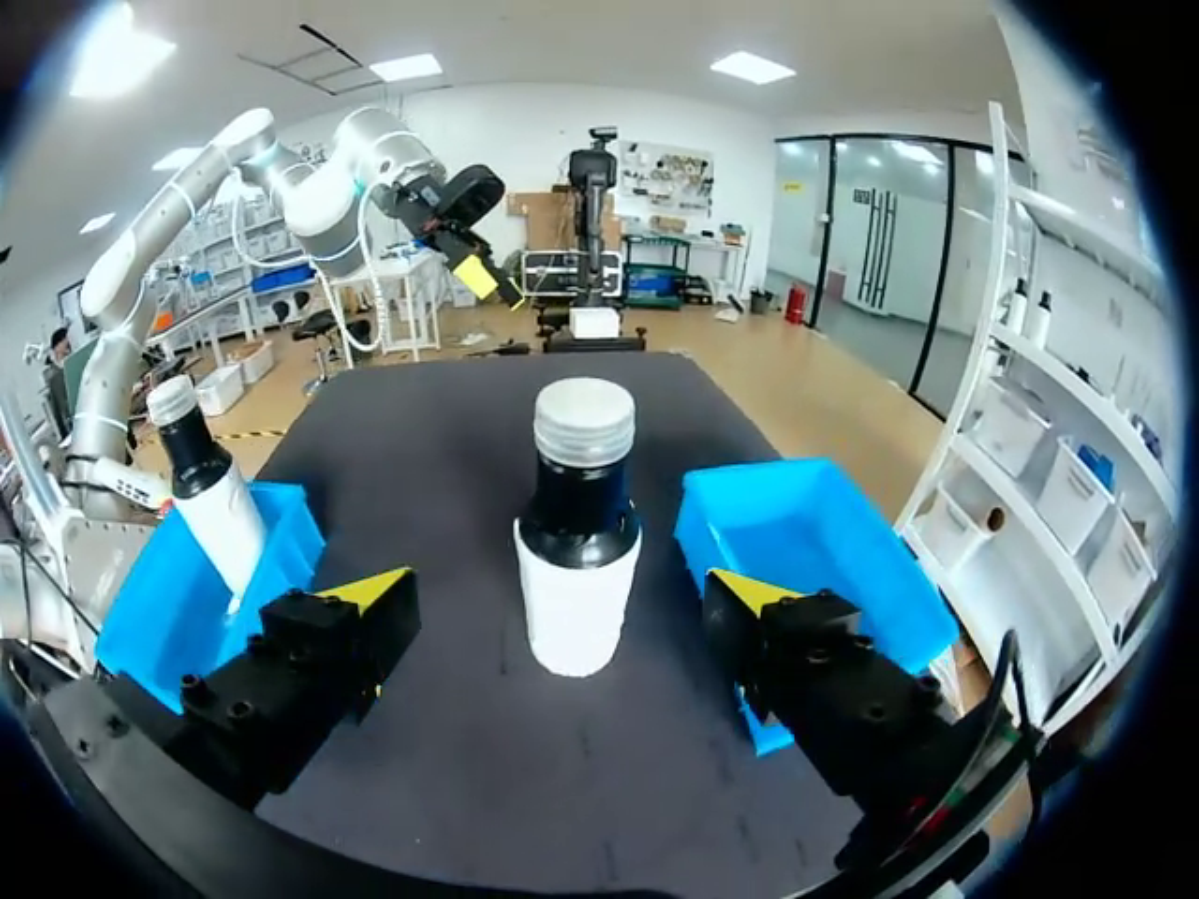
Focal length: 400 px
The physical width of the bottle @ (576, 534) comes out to 6.1 centimeters.
